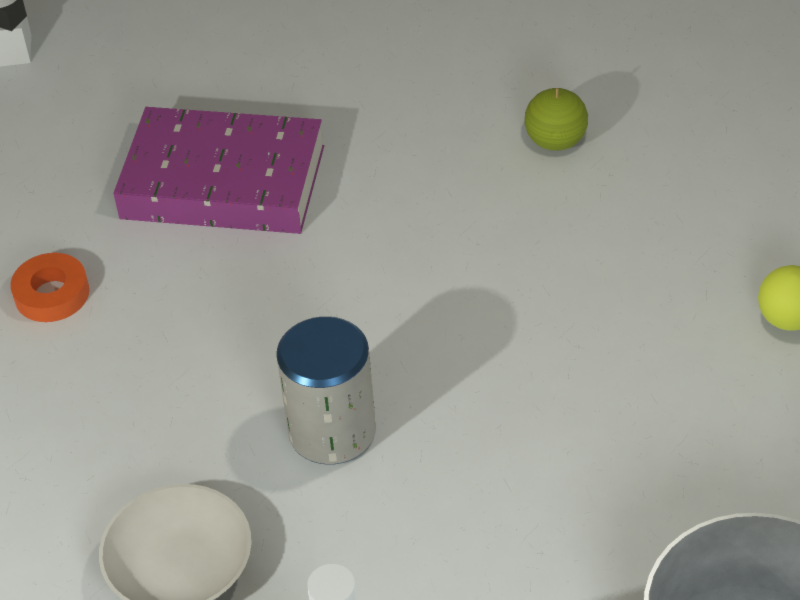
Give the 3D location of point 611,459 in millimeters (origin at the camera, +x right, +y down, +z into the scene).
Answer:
(175, 132, 1458)

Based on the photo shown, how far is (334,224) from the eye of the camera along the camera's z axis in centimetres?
165.3

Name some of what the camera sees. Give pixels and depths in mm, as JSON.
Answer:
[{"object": "book", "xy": [220, 170], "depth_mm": 1658}, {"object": "can", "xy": [327, 389], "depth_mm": 1389}]

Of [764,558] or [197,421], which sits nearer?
[764,558]

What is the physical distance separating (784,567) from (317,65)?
0.74m

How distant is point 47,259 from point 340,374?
0.37 m

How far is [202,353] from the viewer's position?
5.100 ft

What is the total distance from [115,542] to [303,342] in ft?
0.71

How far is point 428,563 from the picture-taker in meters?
1.40

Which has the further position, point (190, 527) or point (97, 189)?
point (97, 189)

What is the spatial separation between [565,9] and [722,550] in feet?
2.35

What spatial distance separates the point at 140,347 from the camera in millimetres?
1562

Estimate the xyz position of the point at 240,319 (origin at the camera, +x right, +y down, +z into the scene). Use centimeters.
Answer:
(-14.3, 1.7, 157.9)

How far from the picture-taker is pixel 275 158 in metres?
1.67

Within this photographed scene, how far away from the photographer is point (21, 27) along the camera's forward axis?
5.888 feet

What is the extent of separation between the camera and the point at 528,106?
5.536 feet

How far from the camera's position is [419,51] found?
181.2 cm

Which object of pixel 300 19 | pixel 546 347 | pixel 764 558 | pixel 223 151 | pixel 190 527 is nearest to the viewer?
pixel 764 558
